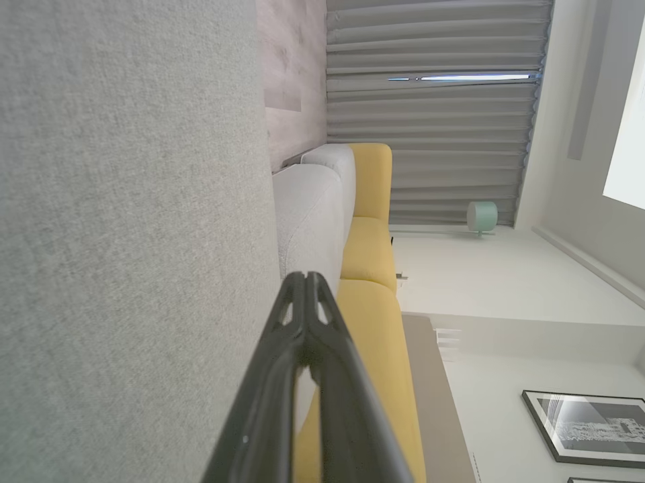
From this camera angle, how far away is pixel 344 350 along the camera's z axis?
0.234 feet

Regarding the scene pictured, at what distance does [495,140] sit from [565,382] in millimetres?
2440

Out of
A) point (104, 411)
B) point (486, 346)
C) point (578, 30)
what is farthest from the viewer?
point (578, 30)

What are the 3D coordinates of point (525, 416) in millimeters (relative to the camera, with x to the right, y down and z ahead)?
(998, 864, 1612)

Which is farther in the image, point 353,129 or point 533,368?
point 353,129

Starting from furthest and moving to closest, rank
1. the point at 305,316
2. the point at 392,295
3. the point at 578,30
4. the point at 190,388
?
the point at 578,30, the point at 392,295, the point at 190,388, the point at 305,316

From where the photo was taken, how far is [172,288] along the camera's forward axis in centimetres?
16.9

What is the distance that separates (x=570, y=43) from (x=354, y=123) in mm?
2005

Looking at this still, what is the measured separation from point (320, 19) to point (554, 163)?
261.2cm

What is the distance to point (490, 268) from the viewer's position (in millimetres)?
2658

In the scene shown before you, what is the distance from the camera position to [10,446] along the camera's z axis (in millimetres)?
91

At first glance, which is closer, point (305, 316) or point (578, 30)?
point (305, 316)

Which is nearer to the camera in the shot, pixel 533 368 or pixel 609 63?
pixel 533 368

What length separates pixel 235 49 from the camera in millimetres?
260

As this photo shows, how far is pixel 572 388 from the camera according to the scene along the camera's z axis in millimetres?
1788

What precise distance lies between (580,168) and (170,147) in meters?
3.742

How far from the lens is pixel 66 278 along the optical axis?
0.110 meters

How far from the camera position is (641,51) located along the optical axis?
228.6 cm

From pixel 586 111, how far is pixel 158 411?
3.864 meters

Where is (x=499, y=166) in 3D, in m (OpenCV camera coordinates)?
(1.815, -0.778, 3.508)

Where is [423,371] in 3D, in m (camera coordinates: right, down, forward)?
(0.475, 0.618, 1.554)

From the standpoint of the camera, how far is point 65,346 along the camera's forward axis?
10.9 cm

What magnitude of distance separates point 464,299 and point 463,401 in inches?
27.41
